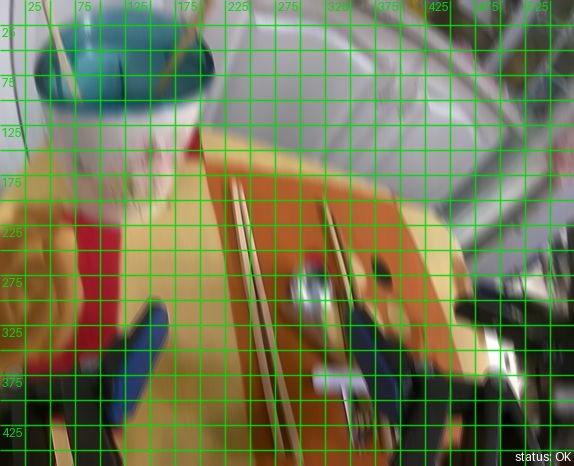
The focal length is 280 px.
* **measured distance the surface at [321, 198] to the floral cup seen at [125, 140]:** 0.227 m.
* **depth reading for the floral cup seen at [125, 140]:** 0.128 m.
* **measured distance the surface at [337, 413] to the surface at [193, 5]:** 0.606 m.
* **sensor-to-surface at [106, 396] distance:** 0.057 m.
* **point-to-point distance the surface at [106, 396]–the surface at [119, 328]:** 0.115 m.
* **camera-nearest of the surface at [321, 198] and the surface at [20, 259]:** The surface at [20, 259].
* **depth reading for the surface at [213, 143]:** 0.301 m.
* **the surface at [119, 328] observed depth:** 0.155 m.
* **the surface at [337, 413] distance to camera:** 0.181 m.
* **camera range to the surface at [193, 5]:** 0.367 m.
